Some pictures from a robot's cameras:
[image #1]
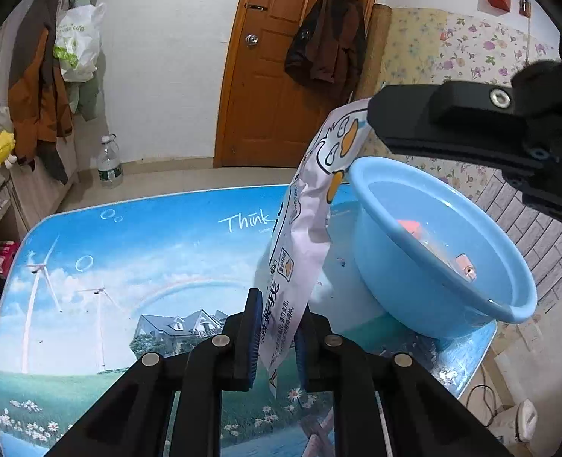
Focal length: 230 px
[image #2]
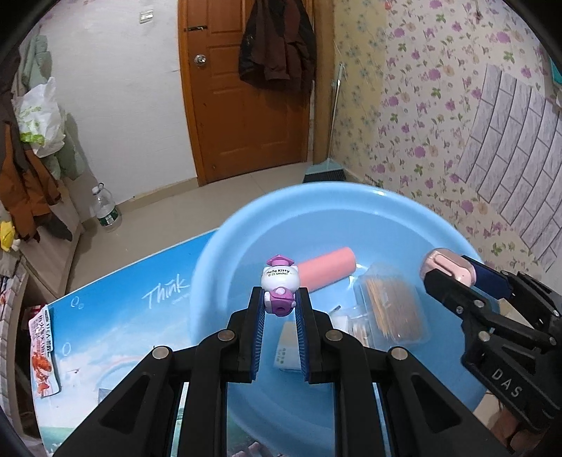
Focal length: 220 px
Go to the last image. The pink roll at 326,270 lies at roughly 22 cm from the camera.
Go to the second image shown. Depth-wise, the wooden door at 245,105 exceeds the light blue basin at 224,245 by 106 cm.
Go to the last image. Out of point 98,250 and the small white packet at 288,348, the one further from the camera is point 98,250.
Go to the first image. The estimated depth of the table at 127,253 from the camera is 19 cm.
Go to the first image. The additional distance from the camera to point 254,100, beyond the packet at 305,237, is 121 cm.
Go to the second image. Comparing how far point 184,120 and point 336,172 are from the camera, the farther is point 336,172.
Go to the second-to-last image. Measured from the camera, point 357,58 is 109 cm away.
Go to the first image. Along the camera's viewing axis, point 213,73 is 110 cm out.
